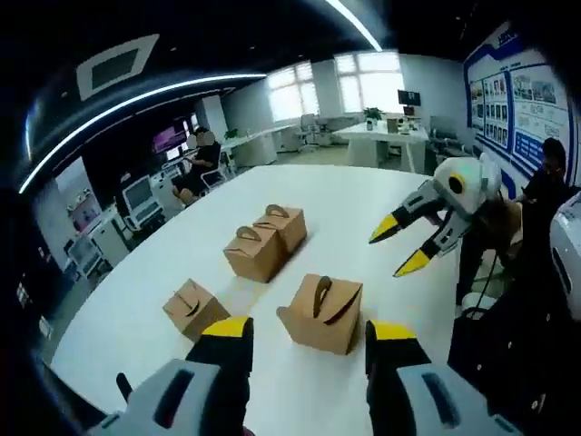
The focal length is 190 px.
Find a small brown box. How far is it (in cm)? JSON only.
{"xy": [257, 254], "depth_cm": 38.0}
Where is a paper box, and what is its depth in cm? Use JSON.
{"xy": [320, 320], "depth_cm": 22.8}
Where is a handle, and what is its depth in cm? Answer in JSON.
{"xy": [323, 285], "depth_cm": 26.3}
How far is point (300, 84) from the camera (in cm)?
385.0
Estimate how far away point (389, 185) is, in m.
0.711
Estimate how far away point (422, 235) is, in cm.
44.9
